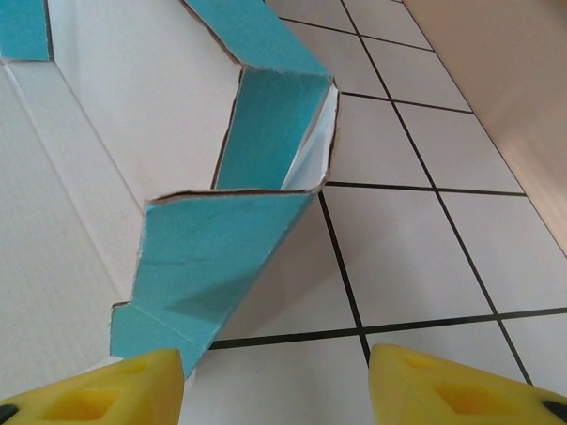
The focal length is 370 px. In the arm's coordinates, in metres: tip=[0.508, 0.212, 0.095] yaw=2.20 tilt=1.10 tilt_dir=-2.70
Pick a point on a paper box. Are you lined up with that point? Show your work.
Paper box: pixel (119, 169)
Going straight down, the gripper lands at: (208, 413)
Offset right in the picture ≈ -0.061 m
Offset up in the picture ≈ 0.119 m
Picture right, in the arm's axes = (cos(yaw), sin(yaw)) = (cos(2.20), sin(2.20)) = (-0.589, 0.808)
Picture up, in the arm's axes = (-sin(yaw), cos(yaw)) = (-0.808, -0.589)
Move = offset right × picture right + offset up × picture up = -0.061 × (-0.589, 0.808) + 0.119 × (-0.808, -0.589) = (-0.060, -0.119) m
Goal = tip + move = (0.508, 0.212) + (-0.060, -0.119) = (0.448, 0.093) m
Length of the move = √((-0.060)² + (-0.119)²) = 0.133 m
Lined up (within 0.02 m)? 0.133 ≥ 0.02, so no
